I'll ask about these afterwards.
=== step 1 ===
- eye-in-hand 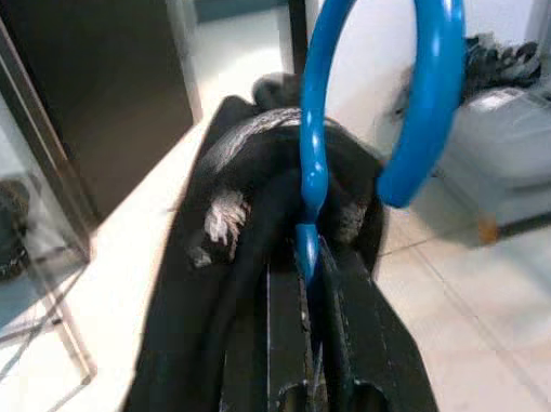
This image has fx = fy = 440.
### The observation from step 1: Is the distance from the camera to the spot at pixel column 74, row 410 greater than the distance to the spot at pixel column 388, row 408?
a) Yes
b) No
a)

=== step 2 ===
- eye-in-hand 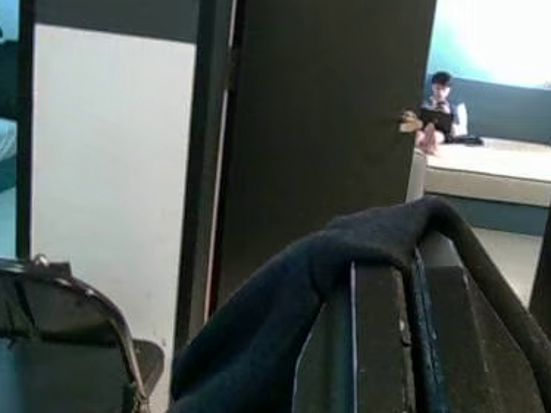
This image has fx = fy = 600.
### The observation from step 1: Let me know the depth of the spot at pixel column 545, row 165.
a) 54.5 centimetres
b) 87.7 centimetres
b)

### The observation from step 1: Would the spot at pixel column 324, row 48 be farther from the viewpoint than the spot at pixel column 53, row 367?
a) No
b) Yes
a)

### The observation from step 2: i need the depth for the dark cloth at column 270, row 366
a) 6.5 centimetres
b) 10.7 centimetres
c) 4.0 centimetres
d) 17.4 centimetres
b)

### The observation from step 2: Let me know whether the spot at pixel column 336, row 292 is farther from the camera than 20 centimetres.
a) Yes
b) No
b)

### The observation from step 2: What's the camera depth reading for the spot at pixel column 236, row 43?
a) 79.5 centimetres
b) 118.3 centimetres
b)

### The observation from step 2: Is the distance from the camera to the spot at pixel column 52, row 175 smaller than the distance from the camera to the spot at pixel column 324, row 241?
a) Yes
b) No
b)

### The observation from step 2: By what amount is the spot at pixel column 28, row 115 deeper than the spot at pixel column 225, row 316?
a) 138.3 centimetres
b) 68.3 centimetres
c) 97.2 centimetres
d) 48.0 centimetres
c)

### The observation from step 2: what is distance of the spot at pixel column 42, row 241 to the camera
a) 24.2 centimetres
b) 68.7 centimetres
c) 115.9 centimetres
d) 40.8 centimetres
c)

